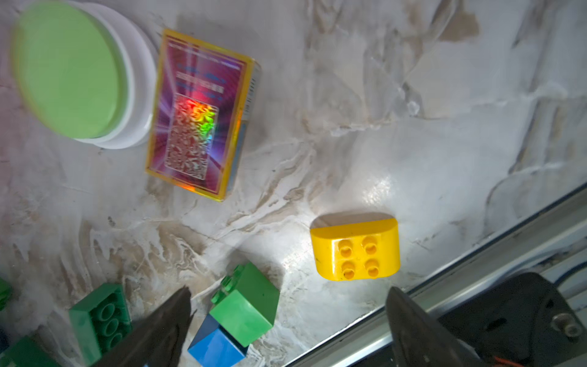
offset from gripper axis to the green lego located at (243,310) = left 3.2 cm and down 5.6 cm
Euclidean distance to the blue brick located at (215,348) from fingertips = 11.1 cm
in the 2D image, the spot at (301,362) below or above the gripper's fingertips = below
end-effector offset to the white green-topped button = left 12.6 cm, up 8.9 cm and forward 7.3 cm
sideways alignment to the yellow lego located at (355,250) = right 4.6 cm
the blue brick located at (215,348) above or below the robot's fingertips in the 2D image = below
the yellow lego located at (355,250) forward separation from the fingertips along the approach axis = 4.3 cm
